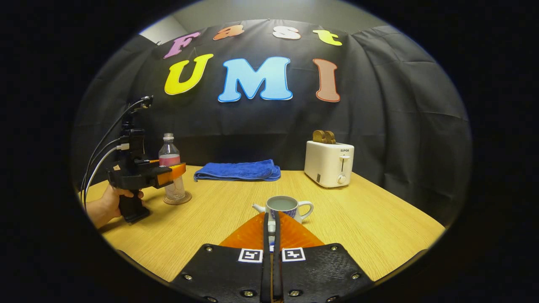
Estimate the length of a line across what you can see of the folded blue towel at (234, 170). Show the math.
Real size ≈ 34.6 cm
Edges: (198, 170), (280, 170)
Size in the image = 280 - 198 = 82 px
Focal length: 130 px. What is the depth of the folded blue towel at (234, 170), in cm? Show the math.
Distance from the camera = focal length * real size / size in the image = 130 * 34.6 / 82 = 54.9 cm
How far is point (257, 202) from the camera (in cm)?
33.7
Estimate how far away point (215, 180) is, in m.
0.49
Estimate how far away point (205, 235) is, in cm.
18.2
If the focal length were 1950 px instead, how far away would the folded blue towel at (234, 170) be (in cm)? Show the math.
Distance from the camera = focal length * real size / size in the image = 1950 * 34.6 / 82 = 822.8 cm
